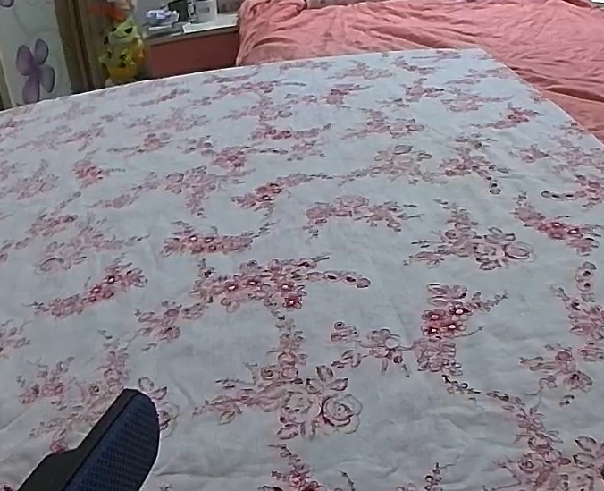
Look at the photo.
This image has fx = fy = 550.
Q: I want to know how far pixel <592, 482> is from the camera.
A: 16.9 centimetres
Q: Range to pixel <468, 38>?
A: 166.6 centimetres
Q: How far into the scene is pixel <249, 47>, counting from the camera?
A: 184.2 centimetres
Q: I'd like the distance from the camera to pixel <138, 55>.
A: 233.9 centimetres
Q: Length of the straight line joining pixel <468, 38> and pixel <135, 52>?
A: 147.8 centimetres
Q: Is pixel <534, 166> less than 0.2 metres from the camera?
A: no
